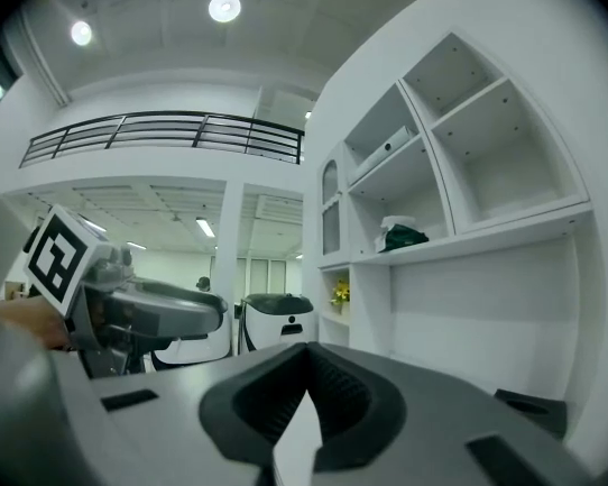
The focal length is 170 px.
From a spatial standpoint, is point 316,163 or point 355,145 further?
point 316,163

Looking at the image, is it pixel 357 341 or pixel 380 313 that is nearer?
pixel 357 341

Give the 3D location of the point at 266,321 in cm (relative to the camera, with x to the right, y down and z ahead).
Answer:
(-26.0, 53.6, 107.1)

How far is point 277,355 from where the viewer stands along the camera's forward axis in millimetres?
82

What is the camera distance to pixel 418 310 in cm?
57.4

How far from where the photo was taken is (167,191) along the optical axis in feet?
7.67

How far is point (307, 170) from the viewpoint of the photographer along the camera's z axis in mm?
2157

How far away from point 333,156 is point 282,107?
3261 mm

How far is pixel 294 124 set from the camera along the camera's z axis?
3163 mm

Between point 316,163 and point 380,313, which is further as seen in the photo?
point 316,163

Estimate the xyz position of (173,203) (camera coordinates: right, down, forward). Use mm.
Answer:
(-2443, -785, 2716)

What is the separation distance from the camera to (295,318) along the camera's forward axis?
114.6 cm

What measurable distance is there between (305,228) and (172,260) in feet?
15.54

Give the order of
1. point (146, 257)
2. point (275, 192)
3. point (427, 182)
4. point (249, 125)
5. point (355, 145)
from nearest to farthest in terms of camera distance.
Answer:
1. point (427, 182)
2. point (355, 145)
3. point (275, 192)
4. point (249, 125)
5. point (146, 257)

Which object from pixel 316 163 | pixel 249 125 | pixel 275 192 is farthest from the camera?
pixel 249 125

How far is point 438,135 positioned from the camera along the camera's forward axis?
36.8 centimetres

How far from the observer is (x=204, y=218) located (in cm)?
303.4

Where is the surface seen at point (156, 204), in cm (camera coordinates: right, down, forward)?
(-281.3, -79.2, 263.7)

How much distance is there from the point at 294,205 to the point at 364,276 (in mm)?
2502

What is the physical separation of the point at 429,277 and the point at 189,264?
568.8 cm

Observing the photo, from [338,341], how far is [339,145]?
3.505 ft

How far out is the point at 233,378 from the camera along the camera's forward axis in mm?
55

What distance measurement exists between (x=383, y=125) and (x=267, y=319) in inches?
51.41
